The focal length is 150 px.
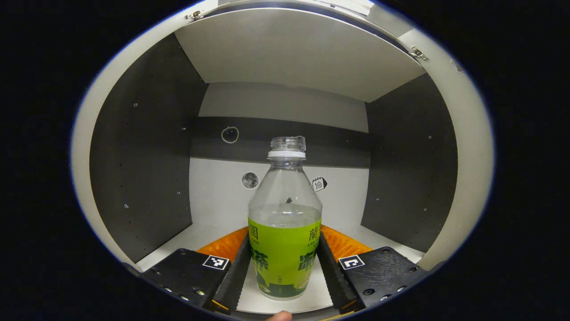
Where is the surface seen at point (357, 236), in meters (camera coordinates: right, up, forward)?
(0.181, -0.218, 0.297)

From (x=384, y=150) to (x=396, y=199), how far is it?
0.141 meters

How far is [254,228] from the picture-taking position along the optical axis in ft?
0.321

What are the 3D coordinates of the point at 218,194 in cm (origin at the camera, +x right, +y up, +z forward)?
(-15.8, -8.1, 29.7)

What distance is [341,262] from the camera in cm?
6.5

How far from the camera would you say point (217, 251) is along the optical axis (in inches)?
3.24

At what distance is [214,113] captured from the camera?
28.9cm

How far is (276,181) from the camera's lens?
0.107 metres

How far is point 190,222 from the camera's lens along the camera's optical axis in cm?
27.4

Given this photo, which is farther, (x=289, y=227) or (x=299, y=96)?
(x=299, y=96)

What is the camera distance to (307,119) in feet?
1.063

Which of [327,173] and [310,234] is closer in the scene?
[310,234]

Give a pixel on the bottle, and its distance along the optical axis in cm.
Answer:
[284,231], 9.0 cm

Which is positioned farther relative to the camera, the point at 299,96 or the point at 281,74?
the point at 299,96

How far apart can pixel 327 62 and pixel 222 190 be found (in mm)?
386

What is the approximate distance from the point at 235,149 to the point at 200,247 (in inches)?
9.90

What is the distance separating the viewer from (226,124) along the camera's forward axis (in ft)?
0.964

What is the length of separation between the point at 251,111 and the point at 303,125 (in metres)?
0.125
